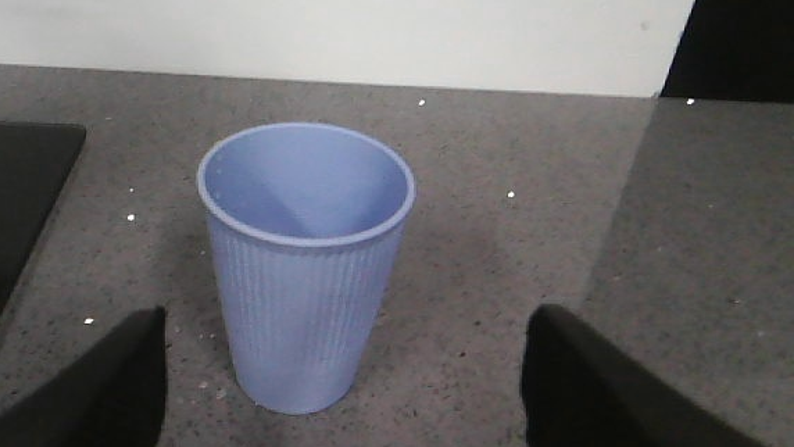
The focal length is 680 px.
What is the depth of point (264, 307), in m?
0.25
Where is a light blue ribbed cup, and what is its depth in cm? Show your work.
Pixel: (308, 200)
Endpoints: (294, 122), (346, 392)
Apparent span = sqrt((346 - 294)^2 + (392 - 122)^2) = 275 px
Real span: about 11.9 cm
Distance = focal length * real span / apparent span = 680 * 11.9 / 275 = 29.4 cm
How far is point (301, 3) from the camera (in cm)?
53.6
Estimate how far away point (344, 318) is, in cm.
25.4
